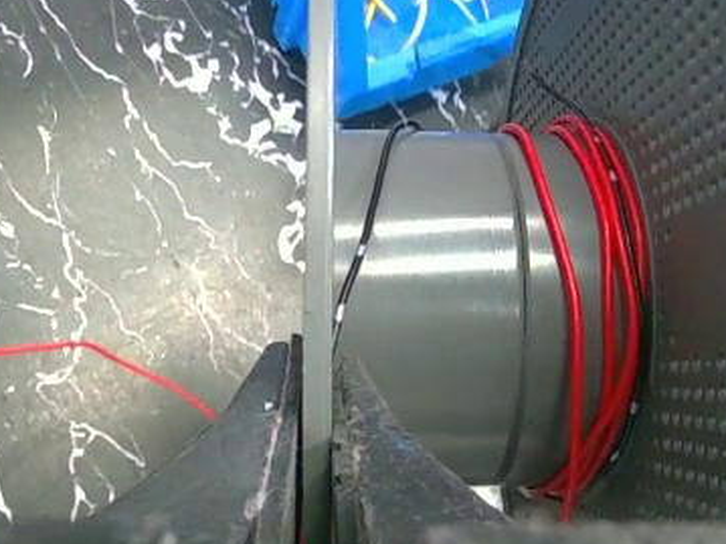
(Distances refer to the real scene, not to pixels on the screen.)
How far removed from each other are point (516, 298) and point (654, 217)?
1.10 inches

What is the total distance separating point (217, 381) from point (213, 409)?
0.048 feet

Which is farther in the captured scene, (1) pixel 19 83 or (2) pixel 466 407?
(1) pixel 19 83

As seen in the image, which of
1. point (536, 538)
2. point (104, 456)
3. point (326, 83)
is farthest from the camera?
point (104, 456)

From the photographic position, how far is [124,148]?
47.0 centimetres

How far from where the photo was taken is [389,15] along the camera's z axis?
52.8cm

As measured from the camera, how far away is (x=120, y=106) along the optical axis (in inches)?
18.74

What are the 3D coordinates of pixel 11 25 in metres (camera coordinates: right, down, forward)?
(-0.195, -0.136, 0.472)

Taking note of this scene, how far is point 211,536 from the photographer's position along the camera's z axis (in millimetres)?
72

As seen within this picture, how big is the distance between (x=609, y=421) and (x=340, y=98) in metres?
0.329

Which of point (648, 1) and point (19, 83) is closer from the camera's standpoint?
point (648, 1)

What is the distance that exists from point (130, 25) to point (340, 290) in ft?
1.261

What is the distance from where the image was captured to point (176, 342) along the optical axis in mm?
450

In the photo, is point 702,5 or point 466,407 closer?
point 702,5

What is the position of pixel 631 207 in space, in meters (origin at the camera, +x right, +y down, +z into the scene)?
(0.048, -0.012, 0.160)

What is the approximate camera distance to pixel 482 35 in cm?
48.1

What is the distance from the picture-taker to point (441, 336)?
16.1 cm

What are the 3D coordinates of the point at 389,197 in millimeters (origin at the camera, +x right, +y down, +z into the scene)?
(5, -14, 168)

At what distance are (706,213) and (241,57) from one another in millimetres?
404

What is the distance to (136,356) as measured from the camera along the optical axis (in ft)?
1.451

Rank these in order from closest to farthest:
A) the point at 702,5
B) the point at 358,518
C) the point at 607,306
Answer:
the point at 358,518
the point at 702,5
the point at 607,306

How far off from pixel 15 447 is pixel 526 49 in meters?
0.320

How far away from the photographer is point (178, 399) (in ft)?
1.452
